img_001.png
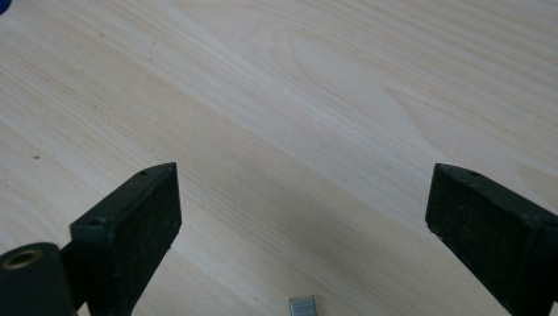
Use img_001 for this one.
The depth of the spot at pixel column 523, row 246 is 6.4 centimeters.
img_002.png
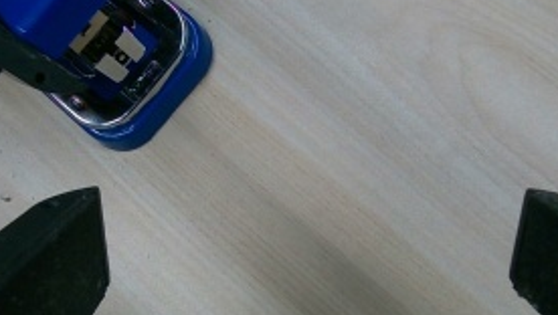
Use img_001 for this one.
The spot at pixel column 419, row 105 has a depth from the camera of 17.3 centimeters.
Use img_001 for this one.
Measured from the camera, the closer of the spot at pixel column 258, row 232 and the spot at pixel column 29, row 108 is the spot at pixel column 258, row 232.
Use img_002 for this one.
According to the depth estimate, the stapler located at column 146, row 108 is 15.3 centimeters from the camera.
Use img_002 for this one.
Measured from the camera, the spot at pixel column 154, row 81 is 15.1 centimeters away.
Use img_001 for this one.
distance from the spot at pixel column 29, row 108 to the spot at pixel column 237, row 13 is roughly 15.4 centimeters
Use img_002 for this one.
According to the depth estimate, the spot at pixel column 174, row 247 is 15.6 centimeters from the camera.
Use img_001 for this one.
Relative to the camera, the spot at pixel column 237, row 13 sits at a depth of 19.9 centimeters.
